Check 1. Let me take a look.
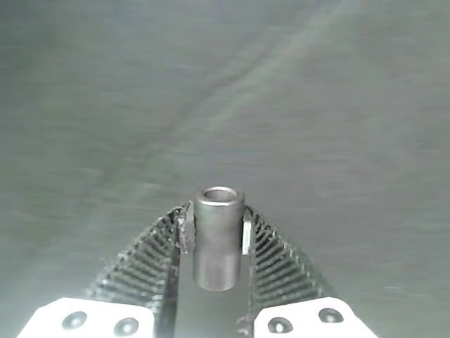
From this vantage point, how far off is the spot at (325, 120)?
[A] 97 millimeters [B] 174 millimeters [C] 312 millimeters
[B] 174 millimeters
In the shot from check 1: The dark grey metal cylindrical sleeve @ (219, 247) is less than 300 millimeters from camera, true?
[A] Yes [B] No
[A] Yes
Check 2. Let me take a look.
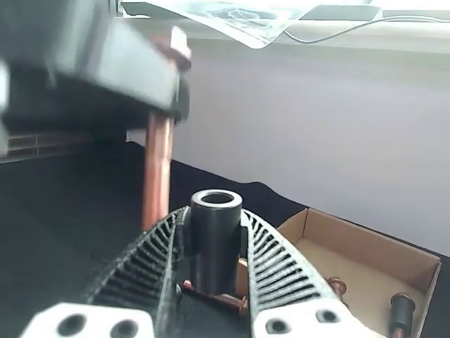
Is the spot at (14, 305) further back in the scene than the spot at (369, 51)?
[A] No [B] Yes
[A] No
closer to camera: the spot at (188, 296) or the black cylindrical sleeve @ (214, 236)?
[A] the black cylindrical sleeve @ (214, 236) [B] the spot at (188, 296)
[A] the black cylindrical sleeve @ (214, 236)
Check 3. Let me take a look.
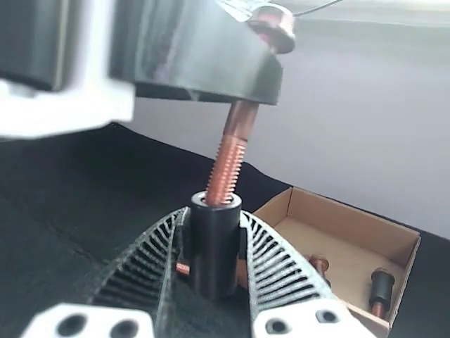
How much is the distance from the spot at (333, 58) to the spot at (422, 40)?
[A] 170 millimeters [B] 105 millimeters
[B] 105 millimeters
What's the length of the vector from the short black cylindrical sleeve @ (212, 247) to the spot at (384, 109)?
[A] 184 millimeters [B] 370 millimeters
[B] 370 millimeters
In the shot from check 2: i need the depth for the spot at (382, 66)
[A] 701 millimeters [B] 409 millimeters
[B] 409 millimeters
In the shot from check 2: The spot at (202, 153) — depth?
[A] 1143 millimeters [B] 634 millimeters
[B] 634 millimeters
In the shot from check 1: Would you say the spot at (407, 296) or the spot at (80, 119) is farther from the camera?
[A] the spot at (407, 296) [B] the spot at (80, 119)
[A] the spot at (407, 296)
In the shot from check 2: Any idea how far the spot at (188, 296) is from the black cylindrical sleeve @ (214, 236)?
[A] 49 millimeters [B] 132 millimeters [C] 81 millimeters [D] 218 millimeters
[D] 218 millimeters
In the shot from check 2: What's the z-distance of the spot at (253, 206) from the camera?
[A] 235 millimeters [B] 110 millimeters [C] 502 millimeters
[C] 502 millimeters
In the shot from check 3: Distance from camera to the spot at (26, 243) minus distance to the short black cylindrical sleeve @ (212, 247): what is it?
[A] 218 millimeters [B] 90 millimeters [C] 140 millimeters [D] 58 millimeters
[A] 218 millimeters
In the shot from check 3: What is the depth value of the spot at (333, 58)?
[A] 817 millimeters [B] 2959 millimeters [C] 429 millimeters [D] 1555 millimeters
[C] 429 millimeters
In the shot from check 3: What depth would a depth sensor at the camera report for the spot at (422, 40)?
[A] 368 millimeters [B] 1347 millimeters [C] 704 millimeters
[A] 368 millimeters
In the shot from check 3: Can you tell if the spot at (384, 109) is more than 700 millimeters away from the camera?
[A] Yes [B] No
[B] No
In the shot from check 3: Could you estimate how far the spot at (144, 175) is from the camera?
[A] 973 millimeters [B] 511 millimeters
[B] 511 millimeters
